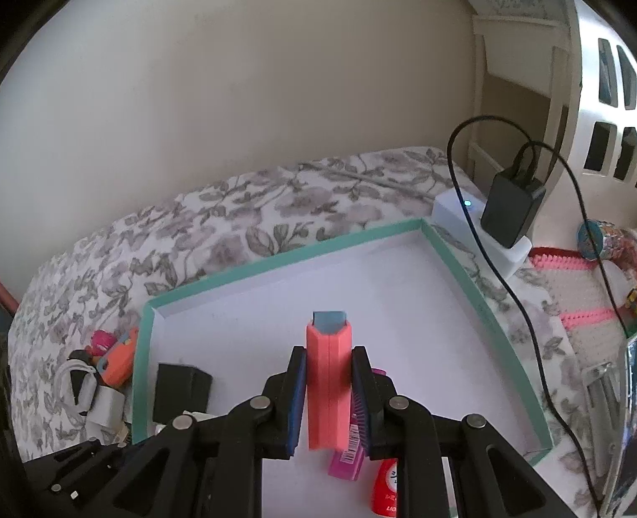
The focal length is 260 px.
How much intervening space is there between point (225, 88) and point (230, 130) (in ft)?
0.27

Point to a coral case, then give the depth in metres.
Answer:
(329,385), 0.106 metres

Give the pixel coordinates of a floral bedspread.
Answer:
(246, 226)

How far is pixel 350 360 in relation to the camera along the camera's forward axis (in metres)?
0.11

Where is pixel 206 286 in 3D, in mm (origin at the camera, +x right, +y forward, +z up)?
(-108, 229, -24)

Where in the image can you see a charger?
(511,209)

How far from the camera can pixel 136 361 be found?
174 millimetres

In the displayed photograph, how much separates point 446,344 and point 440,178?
257mm

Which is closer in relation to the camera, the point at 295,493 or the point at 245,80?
the point at 295,493

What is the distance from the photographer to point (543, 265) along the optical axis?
21.4 centimetres

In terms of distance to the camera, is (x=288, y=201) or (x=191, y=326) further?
(x=288, y=201)

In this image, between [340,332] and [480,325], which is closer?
[340,332]

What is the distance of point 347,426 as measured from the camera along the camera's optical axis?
0.11 m

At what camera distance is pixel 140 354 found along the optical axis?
0.18 m

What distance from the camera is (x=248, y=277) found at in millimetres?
234

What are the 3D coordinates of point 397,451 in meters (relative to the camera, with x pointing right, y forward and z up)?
(0.024, 0.059, -0.057)

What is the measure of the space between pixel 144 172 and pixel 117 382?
43.2 cm

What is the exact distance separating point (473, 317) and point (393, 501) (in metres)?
0.15

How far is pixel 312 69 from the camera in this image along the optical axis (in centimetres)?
34.4

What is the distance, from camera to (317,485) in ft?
0.39
